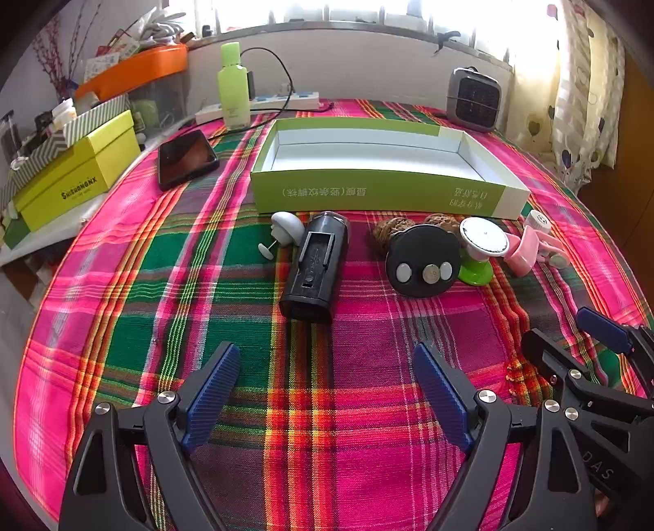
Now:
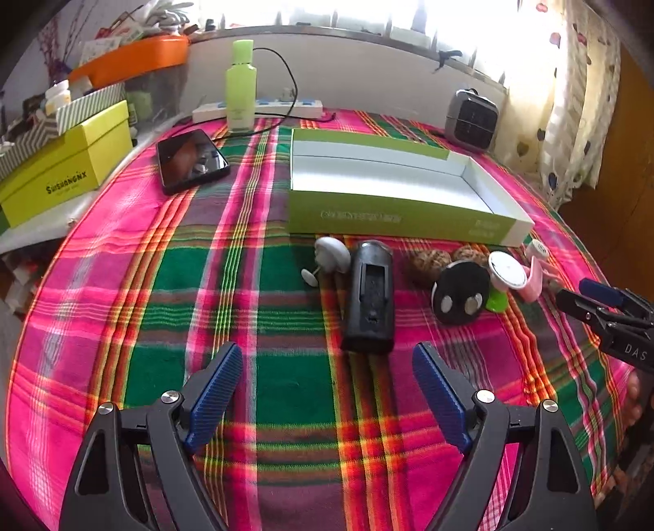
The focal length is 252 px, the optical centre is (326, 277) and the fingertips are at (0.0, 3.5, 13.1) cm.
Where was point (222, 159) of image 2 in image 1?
[213, 154]
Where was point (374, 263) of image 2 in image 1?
[321, 232]
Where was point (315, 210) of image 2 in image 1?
[278, 189]
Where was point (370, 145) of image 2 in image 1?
[357, 127]
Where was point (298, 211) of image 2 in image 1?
[261, 192]
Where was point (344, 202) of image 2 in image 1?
[306, 179]
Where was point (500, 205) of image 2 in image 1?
[496, 176]
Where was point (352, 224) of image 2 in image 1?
[315, 199]
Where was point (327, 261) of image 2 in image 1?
[281, 234]
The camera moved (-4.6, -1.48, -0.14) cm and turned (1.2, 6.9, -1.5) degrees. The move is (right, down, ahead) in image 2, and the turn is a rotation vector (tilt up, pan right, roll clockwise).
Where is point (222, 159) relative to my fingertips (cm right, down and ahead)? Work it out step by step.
In image 1: (213, 154)
Lens distortion: too large to triangulate
Depth by eye ≈ 23.8 cm
Right of the camera ≈ -11.4 cm
Down from the camera ≈ -13.1 cm
From the fingertips = (right, down, depth) - fingertips = (-11.4, -13.1, 23.8) - (0.0, 3.5, 13.1) = (-11.4, -16.6, 10.7) cm
Would closing now pinch that exact spot? no
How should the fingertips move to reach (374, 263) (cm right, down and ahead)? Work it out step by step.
In image 1: (321, 232)
Lens distortion: small
Without the rotation = (321, 232) rotated by (-1.2, -6.9, 1.5) degrees = (292, 237)
Disparity in x = 292 - 374 = -82 px
Pixels from centre = 292 - 326 = -34 px
Depth = (focal length × move right - pixels from centre × move ahead) / disparity = (252 × (-4.6) - (-34) × (-0.14)) / (-82) = (-1159.2 - 4.76) / (-82) = -1163.96 / (-82) = 14.2 cm
Right of the camera = (x - centre x) × depth / focal length = (374 - 326) × 14.2 / 252 = 2.7 cm
Down from the camera = (y - centre y) × depth / focal length = (263 - 277) × 14.2 / 252 = -0.8 cm
From the fingertips = (right, down, depth) - fingertips = (2.7, -0.8, 14.2) - (0.0, 3.5, 13.1) = (2.7, -4.3, 1.1) cm
Would closing now pinch that exact spot? no
